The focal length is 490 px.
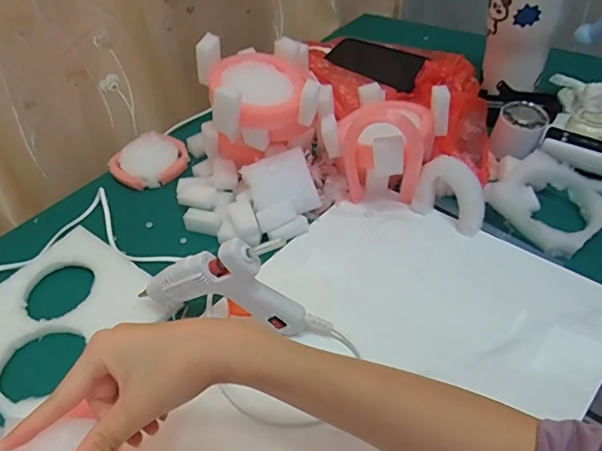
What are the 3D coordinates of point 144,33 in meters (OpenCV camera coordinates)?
(-0.247, -0.303, 0.750)

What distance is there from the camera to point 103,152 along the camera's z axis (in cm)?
78.6

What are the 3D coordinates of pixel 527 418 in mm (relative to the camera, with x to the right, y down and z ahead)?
(142, 122, 317)

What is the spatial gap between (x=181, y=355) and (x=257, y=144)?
33.8 centimetres

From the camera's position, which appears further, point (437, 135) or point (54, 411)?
point (437, 135)

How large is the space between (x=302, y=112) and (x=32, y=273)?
0.34 meters

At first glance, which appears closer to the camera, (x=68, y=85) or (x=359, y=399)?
(x=359, y=399)

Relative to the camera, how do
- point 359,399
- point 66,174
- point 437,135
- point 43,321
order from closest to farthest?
point 359,399, point 43,321, point 437,135, point 66,174

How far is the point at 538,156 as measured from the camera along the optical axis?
552mm

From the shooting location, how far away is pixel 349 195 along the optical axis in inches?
22.52

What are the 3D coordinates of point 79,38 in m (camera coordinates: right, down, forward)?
(-0.318, -0.269, 0.677)

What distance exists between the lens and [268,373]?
269mm

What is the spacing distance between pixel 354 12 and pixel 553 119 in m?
0.54

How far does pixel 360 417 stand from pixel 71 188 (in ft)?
2.13

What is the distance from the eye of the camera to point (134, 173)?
2.053 ft

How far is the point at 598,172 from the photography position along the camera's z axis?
583 millimetres

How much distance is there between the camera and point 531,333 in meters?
0.43

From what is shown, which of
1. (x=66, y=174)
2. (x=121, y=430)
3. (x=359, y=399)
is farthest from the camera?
(x=66, y=174)

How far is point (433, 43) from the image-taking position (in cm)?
91.1

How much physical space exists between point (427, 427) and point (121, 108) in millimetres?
678

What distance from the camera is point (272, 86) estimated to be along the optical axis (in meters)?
0.52

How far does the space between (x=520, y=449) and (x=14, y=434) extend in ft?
0.96

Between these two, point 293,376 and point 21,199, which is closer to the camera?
point 293,376
